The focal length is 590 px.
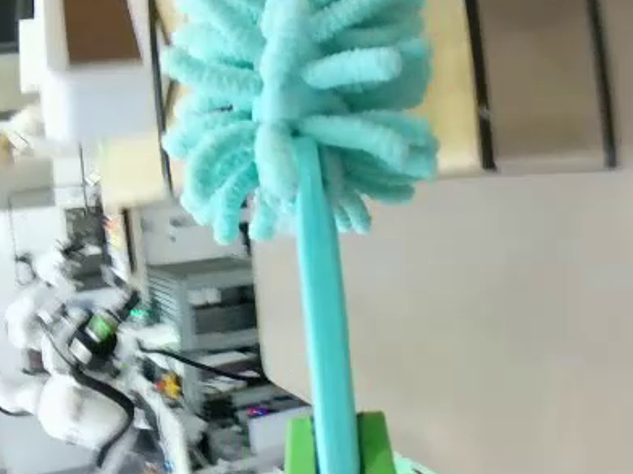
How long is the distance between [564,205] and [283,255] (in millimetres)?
593

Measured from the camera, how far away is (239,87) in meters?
0.138

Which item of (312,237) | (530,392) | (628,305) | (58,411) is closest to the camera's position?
(312,237)

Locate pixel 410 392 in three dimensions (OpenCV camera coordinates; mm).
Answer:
(142, 231, 850)

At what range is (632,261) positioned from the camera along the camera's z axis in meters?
0.455

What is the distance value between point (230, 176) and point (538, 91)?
1.586 ft

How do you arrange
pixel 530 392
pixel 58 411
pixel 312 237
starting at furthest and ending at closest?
pixel 58 411, pixel 530 392, pixel 312 237

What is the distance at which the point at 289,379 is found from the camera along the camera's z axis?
3.546 feet

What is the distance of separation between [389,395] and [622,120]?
59.6 cm

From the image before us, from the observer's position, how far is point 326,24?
0.129 m

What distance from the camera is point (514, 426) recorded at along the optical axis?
624mm

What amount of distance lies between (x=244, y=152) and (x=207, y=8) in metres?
0.039

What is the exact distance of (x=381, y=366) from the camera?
0.930 metres

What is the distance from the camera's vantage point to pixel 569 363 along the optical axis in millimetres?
539

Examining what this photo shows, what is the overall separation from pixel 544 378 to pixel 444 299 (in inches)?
8.03

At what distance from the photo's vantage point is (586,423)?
51.4 centimetres

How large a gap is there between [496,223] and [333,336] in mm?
554

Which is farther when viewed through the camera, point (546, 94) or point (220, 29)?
point (546, 94)

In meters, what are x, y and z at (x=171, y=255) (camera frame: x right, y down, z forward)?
(-0.764, 0.092, 3.050)

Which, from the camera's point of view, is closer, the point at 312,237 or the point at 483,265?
the point at 312,237

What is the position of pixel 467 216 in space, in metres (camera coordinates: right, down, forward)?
(0.180, -0.026, 0.688)

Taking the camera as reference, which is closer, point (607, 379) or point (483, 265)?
point (607, 379)

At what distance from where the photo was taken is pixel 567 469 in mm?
539
